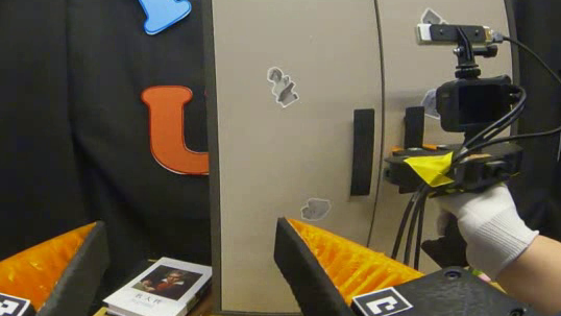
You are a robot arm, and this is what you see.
depth from camera for pixel (295, 240)
A) 14.9 cm B) 7.9 cm
=> A
What is the true 3D distance from pixel (290, 124) to pixel (245, 280)?
A) 69.2 cm B) 34.5 cm C) 17.2 cm D) 138.8 cm
=> B
Which one is closer to the lens, pixel (302, 242) or pixel (89, 28), in this image?
A) pixel (302, 242) B) pixel (89, 28)
=> A
Could you check if pixel (105, 22) is closer to the camera than 150 cm?
A) No B) Yes
=> B
